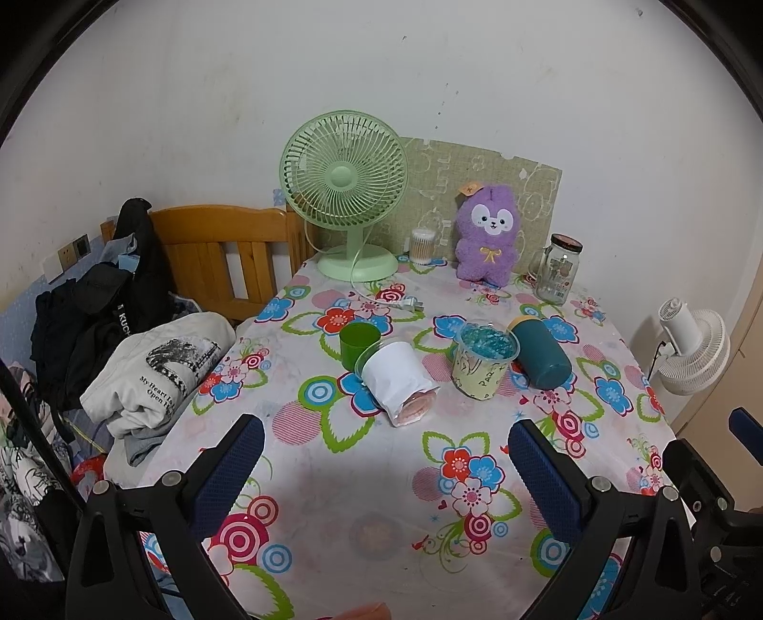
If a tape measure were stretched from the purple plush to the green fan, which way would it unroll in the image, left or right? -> Left.
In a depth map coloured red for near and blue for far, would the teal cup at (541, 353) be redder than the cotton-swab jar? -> Yes.
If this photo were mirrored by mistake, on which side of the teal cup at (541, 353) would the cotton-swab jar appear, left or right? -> Right.
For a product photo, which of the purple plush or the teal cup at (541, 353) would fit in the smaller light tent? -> The teal cup.
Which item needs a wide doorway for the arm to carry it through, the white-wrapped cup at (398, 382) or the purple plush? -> The purple plush.
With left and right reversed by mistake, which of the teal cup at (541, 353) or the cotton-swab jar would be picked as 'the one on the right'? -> The cotton-swab jar.
